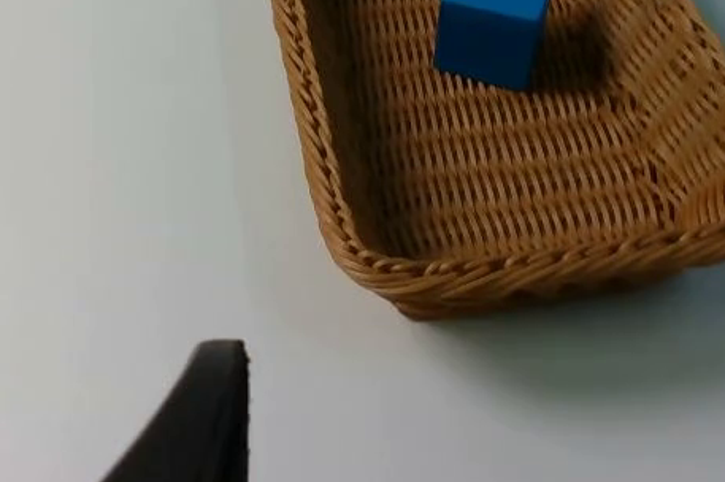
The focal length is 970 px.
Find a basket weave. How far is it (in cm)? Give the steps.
Pixel: (467, 195)
Endpoints: (294, 106), (702, 21)
Apparent size = sqrt((702 - 294)^2 + (106 - 21)^2) = 417 px
Real size ≈ 19.5 cm
Depth = focal length * real size / apparent size = 970 * 19.5 / 417 = 45.4 cm
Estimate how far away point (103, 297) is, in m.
0.448
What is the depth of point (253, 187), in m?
0.486
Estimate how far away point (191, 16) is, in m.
0.569
